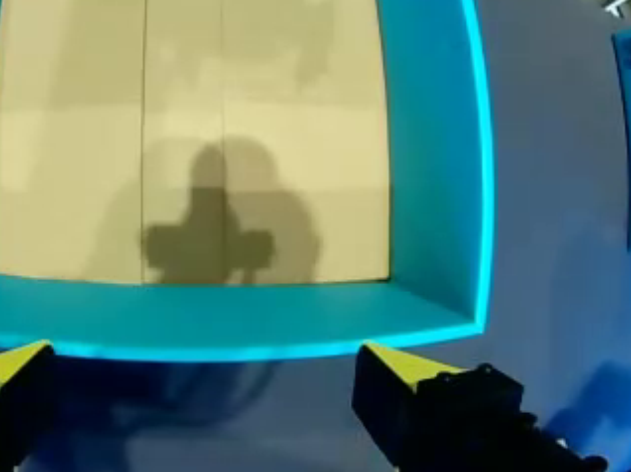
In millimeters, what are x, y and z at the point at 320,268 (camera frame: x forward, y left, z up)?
(357, -5, -28)

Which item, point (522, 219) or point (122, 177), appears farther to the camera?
point (522, 219)

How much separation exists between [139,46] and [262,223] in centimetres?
18.1

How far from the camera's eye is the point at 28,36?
26.9cm

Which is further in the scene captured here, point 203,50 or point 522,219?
point 522,219

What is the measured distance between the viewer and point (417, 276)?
0.324 meters

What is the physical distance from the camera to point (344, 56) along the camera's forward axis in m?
0.345

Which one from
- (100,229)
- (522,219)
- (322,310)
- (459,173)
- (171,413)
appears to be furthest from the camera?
(522,219)

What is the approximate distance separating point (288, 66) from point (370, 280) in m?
0.197

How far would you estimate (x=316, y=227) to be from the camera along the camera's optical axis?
1.158 feet

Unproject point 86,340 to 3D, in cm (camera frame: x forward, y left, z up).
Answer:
(19.4, 11.8, -5.9)

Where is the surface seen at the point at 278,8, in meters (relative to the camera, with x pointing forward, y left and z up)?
(0.325, 0.024, 0.195)

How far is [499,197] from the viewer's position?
407mm

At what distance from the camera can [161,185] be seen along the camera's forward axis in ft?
1.040

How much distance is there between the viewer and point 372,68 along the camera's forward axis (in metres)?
0.352

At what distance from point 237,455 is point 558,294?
1.312ft

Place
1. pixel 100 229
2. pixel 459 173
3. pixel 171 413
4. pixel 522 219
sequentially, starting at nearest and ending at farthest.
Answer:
pixel 459 173 < pixel 100 229 < pixel 171 413 < pixel 522 219

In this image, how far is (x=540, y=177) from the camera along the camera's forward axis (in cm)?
42.2

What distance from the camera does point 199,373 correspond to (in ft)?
1.138

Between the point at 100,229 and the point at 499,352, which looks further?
the point at 499,352

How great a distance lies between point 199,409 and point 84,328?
0.178 meters

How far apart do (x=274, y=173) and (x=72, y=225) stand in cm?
17.4

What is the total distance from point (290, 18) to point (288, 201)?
0.159 metres
